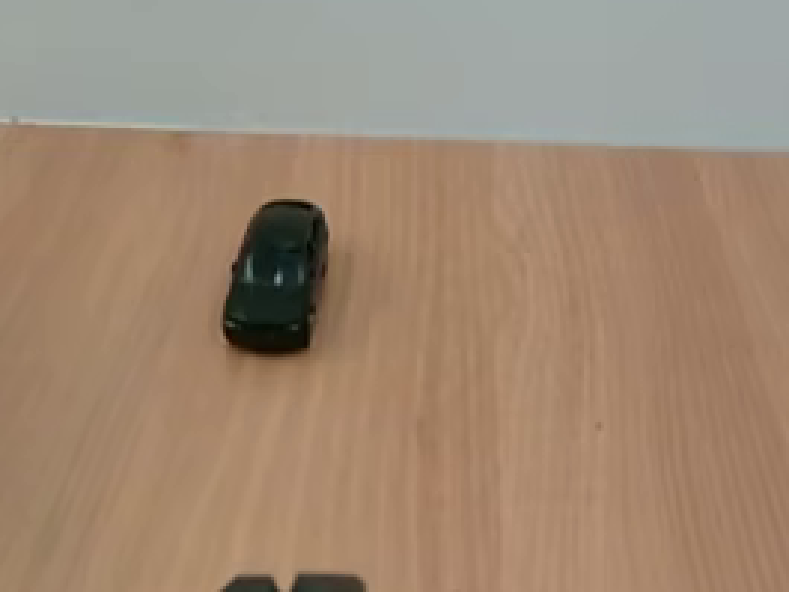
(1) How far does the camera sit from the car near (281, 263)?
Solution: 37.1 cm.
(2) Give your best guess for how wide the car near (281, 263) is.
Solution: 2.9 cm.
